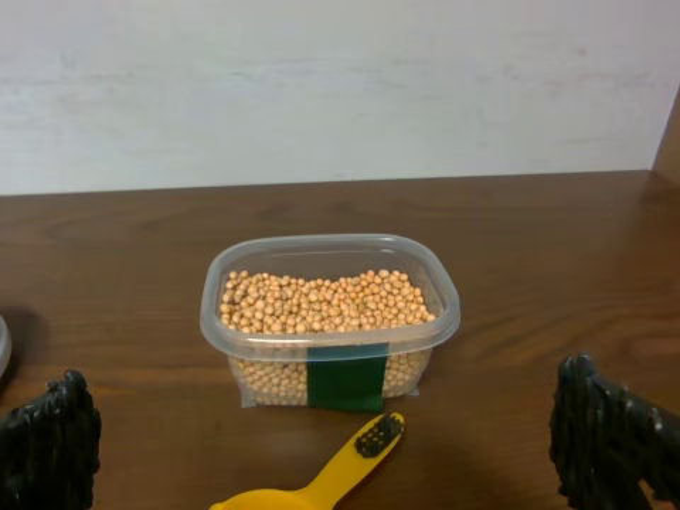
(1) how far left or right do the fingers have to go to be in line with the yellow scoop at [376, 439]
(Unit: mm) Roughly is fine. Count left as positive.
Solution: -36
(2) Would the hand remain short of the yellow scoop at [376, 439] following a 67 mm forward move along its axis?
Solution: Yes.
